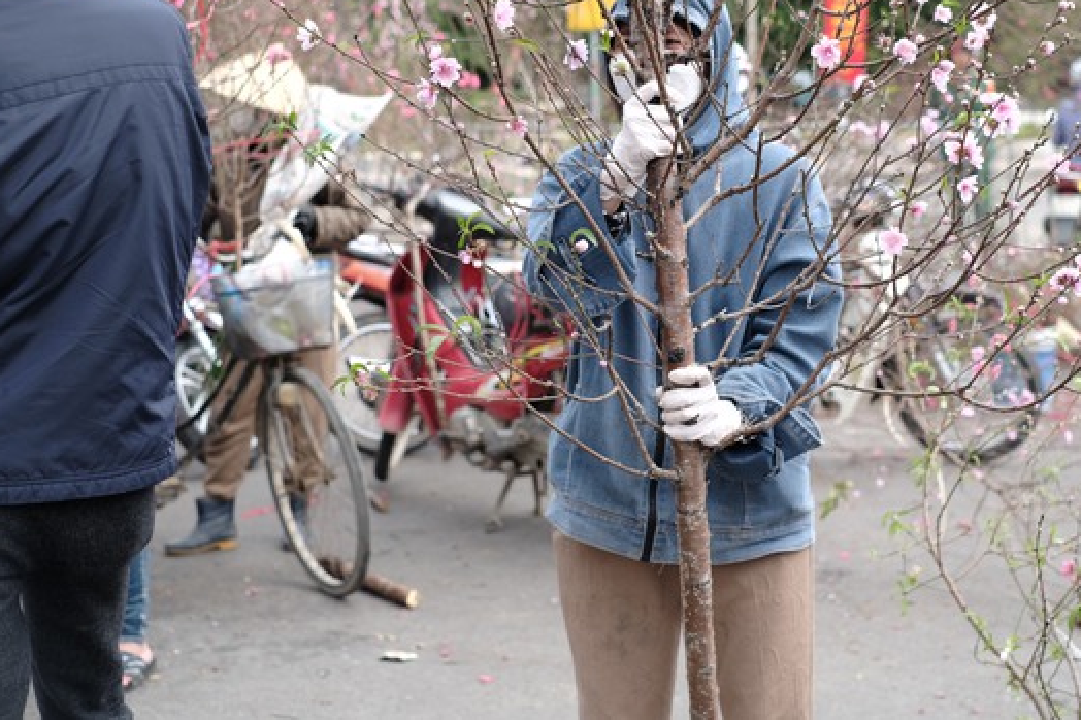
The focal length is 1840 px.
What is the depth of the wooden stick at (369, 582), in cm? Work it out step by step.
Endpoints: (319, 561), (418, 603)
Actual size ≈ 35.6 cm
Size in the image = √((418 - 319)² + (603 - 561)²) = 108 px
Distance = focal length · actual size / size in the image = 1840 · 35.6 / 108 = 606.5 cm
